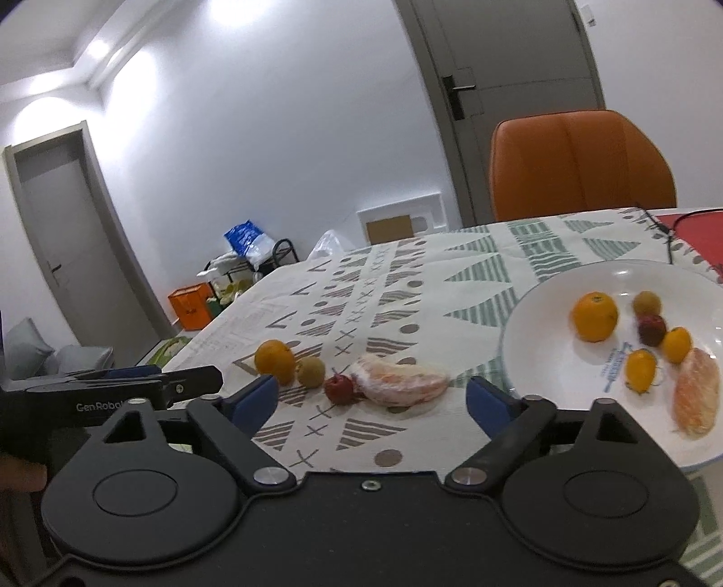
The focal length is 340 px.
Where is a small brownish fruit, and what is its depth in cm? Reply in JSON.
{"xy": [311, 370], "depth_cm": 27.8}
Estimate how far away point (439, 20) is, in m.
1.15
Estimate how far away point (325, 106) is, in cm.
151.6
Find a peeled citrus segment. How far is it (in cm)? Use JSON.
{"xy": [400, 384], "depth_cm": 23.0}
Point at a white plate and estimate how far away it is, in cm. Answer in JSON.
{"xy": [533, 316], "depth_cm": 22.8}
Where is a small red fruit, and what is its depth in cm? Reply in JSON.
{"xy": [339, 389], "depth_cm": 25.0}
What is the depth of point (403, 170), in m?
1.60
